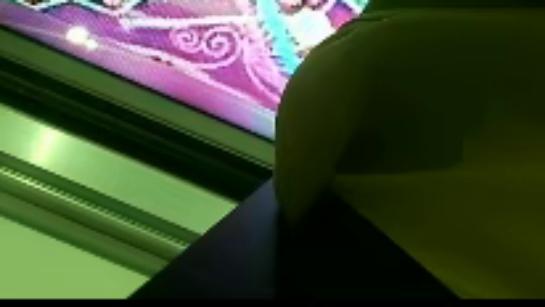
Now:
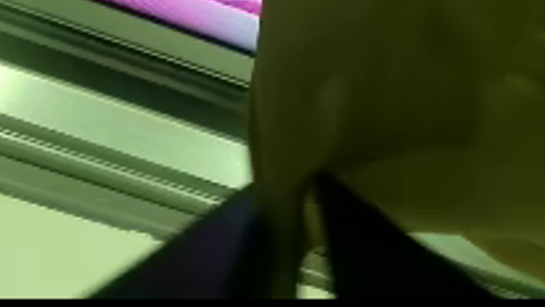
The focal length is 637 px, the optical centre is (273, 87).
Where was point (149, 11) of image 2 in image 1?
[197, 101]
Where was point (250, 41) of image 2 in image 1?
[269, 127]
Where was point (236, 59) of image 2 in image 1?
[258, 141]
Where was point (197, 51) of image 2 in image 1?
[229, 133]
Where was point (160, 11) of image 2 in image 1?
[205, 102]
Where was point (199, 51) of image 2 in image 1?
[231, 133]
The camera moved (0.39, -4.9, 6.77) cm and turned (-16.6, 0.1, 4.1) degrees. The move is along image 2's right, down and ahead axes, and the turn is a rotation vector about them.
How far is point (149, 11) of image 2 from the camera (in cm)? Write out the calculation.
In image 1: (197, 101)
Lens distortion: small
Corrected for the turn = (197, 101) rotated by (16.6, -0.1, -4.1) degrees = (188, -82)
Disparity in y = -82 - 11 = -93 px
Pixels from centre = -82 - 87 = -169 px
Depth = (focal length * move down - pixels from centre * move ahead) / disparity = (637 * (-4.9) - (-169) * 6.77) / (-93) = (-3121.3 - (-1144.13)) / (-93) = -1977.17 / (-93) = 21.3 cm
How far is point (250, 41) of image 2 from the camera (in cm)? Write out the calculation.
In image 1: (269, 127)
Lens distortion: small
Corrected for the turn = (269, 127) rotated by (16.6, -0.1, -4.1) degrees = (264, -60)
Disparity in y = -60 - 41 = -101 px
Pixels from centre = -60 - 87 = -147 px
Depth = (focal length * move down - pixels from centre * move ahead) / disparity = (637 * (-4.9) - (-147) * 6.77) / (-101) = (-3121.3 - (-995.19)) / (-101) = -2126.11 / (-101) = 21.1 cm
